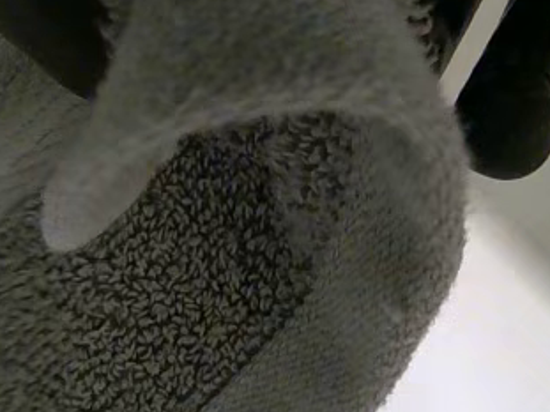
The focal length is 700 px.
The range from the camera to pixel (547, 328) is 63.9 centimeters.
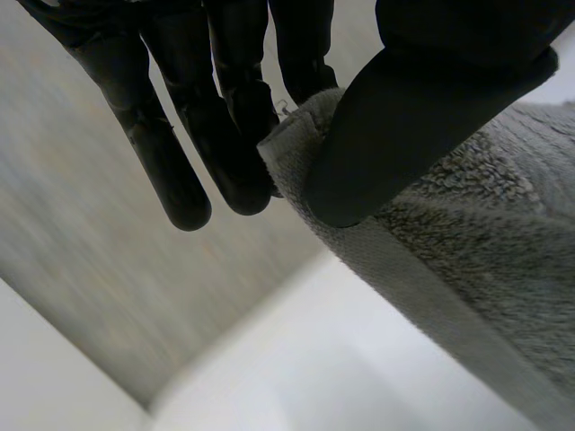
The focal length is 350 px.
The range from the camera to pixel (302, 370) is 43.1 centimeters.
